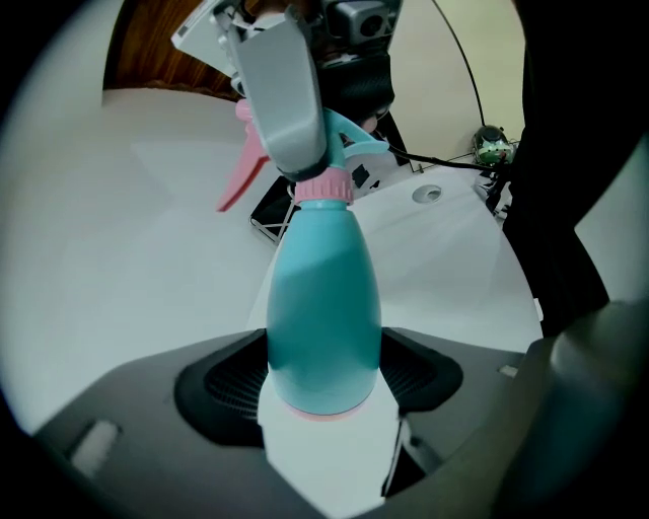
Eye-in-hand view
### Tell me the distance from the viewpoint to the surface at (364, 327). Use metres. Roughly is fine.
0.07m.

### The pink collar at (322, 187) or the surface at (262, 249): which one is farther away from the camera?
The surface at (262, 249).

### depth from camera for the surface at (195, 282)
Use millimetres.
781mm.

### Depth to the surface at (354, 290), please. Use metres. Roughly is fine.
0.06m.

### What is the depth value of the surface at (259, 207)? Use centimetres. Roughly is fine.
123cm.

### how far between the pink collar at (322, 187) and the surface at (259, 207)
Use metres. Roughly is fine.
1.35m.

